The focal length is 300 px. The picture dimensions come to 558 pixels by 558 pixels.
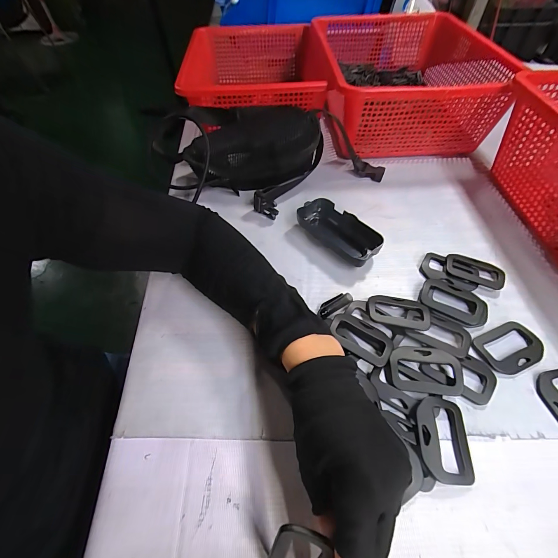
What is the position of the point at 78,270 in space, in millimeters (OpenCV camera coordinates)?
(-789, -33, 1167)

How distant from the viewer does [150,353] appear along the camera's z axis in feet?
0.954

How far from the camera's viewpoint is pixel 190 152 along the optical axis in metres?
0.406

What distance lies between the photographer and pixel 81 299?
1.168m

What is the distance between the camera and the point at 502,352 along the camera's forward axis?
0.936 ft

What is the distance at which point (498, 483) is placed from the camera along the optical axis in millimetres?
225

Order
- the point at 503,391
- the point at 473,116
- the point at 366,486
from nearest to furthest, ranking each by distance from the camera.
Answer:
the point at 366,486 < the point at 503,391 < the point at 473,116

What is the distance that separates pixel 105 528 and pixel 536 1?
47.09 inches

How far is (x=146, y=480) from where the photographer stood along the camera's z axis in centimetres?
22.9

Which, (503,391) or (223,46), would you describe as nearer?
(503,391)

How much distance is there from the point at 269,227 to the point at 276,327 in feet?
0.634

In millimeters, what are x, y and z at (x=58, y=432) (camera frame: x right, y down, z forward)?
(-217, 151, 292)

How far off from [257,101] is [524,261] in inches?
16.46

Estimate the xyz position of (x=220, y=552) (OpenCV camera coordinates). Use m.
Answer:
(-0.040, 0.189, 0.205)

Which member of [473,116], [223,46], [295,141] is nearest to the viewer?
[295,141]

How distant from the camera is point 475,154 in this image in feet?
1.643

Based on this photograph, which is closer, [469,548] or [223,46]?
[469,548]

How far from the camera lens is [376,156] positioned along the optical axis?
486 millimetres

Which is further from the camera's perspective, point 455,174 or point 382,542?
point 455,174

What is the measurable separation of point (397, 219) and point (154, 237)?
1.013 ft

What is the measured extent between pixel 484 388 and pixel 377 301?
0.392 feet

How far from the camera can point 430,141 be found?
470 millimetres

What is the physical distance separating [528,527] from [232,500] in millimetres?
213
